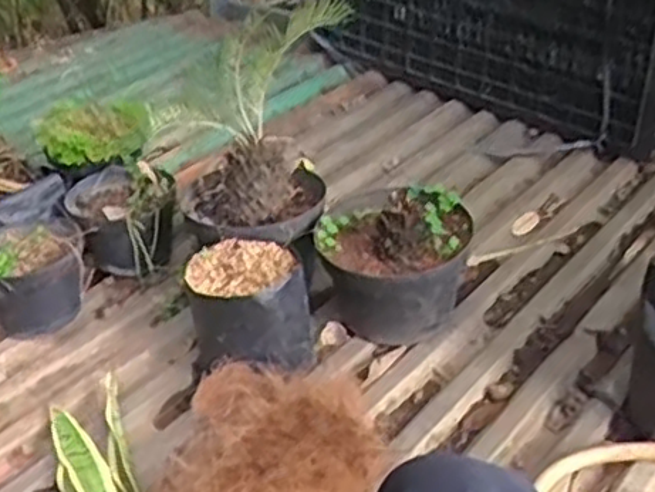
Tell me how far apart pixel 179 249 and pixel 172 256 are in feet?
0.063

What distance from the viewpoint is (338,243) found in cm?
119.8

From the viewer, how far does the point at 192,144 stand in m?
1.654

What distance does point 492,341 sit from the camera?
117.9 cm

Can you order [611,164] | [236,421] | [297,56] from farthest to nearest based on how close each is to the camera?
[297,56] > [611,164] > [236,421]

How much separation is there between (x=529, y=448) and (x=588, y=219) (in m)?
0.557

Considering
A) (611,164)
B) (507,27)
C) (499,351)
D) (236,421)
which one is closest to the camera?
(236,421)

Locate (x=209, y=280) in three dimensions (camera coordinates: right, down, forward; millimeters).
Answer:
(-151, 45, 1131)

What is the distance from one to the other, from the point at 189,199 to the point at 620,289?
2.072ft

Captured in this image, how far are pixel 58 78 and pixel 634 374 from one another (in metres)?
1.521

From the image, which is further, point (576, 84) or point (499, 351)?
point (576, 84)

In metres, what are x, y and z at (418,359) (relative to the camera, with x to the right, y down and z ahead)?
(0.121, 0.150, 1.180)

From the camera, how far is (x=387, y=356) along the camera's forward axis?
1.189 meters

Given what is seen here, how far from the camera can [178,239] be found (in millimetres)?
1442

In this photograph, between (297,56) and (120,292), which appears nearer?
(120,292)

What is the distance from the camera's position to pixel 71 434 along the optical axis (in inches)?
42.84

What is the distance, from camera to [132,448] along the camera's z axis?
1080 millimetres

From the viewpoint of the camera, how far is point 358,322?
4.046 feet

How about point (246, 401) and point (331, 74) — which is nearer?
point (246, 401)

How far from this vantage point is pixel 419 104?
1.842 metres

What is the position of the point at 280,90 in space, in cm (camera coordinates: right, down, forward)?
(-10.7, -35.3, 201.2)

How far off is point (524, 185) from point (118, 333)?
77.8 centimetres

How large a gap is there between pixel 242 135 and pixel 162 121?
0.127 metres
